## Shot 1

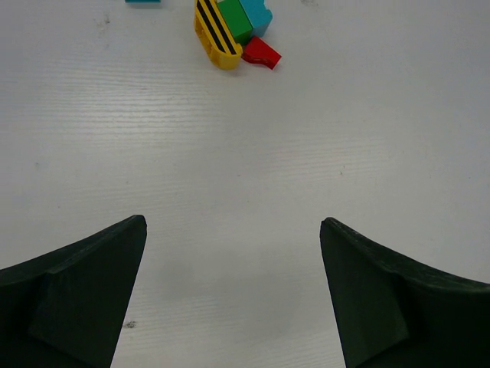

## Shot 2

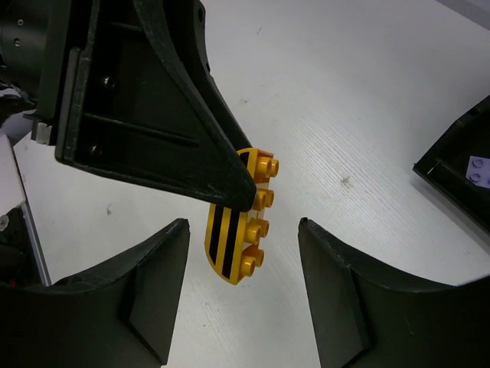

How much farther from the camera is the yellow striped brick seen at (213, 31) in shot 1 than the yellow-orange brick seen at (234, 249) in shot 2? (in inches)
4.4in
